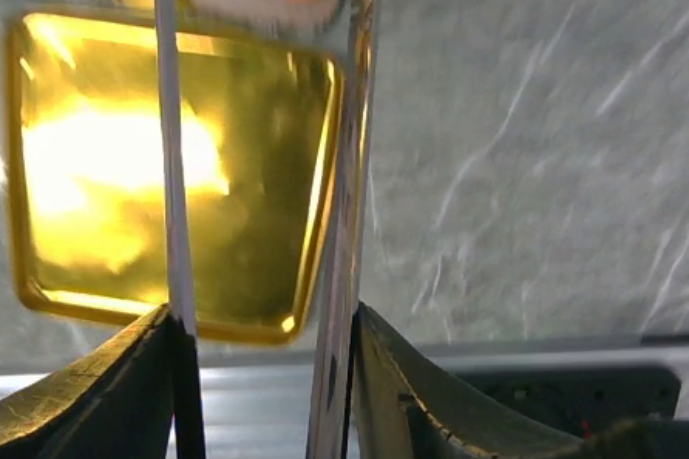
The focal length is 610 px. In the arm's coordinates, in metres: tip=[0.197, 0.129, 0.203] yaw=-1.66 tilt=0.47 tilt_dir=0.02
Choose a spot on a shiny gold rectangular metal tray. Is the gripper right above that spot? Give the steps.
Shiny gold rectangular metal tray: pixel (261, 101)
Where the gripper would land: (298, 134)
Error right in the image ≈ -0.020 m
Error up in the image ≈ 0.017 m
Image right, in the arm's axes = (cos(yaw), sin(yaw)) = (cos(-1.66), sin(-1.66)) = (-0.089, -0.996)
Image up, in the arm's axes = (-sin(yaw), cos(yaw)) = (0.996, -0.089)
Move = error right * image right + error up * image up = -0.020 * (-0.089, -0.996) + 0.017 * (0.996, -0.089) = (0.019, 0.018) m
Target = tip + move = (0.197, 0.129) + (0.019, 0.018) = (0.216, 0.147) m
Distance to move = sqrt(0.019^2 + 0.018^2) = 0.026 m
Lined up (within 0.02 m)? 0.026 >= 0.02, so no
